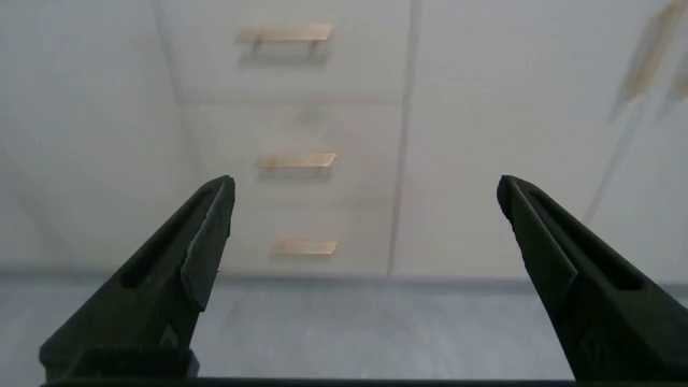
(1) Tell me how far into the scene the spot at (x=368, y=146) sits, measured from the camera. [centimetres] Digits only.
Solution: 70.6
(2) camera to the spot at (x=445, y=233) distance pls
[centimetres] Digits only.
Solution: 84.5
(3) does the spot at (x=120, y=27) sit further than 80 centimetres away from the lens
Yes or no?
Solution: no
